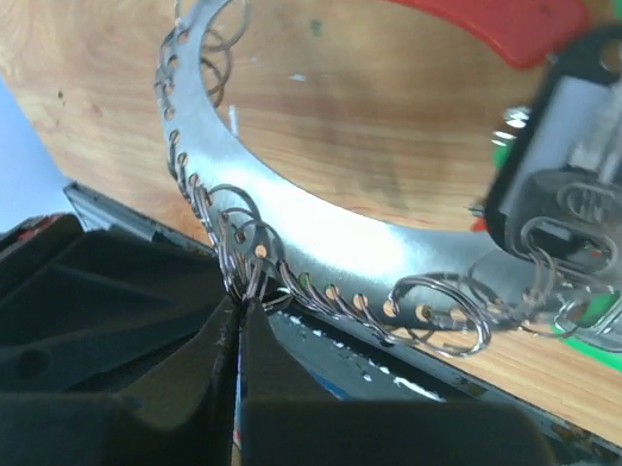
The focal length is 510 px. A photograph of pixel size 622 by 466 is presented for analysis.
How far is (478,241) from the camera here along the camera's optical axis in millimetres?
111

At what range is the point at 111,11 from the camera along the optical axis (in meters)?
0.279

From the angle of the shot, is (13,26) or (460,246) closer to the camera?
(460,246)

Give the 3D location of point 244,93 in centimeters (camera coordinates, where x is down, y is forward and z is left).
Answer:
(-6.3, 22.9, 3.0)

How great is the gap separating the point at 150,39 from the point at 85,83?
0.523 ft

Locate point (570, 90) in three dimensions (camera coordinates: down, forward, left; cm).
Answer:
(-2.6, 9.9, -4.8)

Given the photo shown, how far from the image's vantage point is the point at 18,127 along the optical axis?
718mm

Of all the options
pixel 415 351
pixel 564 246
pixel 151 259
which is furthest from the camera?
pixel 415 351

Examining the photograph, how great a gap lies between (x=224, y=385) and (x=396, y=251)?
2.24 inches

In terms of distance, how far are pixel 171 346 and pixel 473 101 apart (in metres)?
0.113

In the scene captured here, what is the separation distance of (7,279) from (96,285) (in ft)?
0.091

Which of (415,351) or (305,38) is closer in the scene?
(305,38)

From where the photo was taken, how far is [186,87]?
0.506 feet

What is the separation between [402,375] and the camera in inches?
11.26

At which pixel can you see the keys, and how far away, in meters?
(597, 191), 0.097 meters

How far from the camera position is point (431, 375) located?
0.280 meters

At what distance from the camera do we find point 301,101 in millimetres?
201

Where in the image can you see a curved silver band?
[287, 209]

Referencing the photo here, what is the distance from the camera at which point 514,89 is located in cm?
13.5
